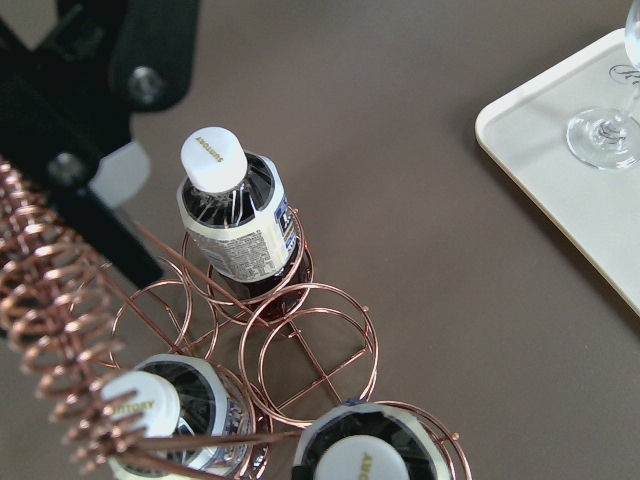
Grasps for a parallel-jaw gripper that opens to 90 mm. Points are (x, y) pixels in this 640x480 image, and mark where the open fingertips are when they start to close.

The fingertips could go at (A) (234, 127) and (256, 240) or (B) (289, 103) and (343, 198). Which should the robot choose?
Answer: A

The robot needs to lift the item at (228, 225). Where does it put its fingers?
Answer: [[164, 218], [284, 161]]

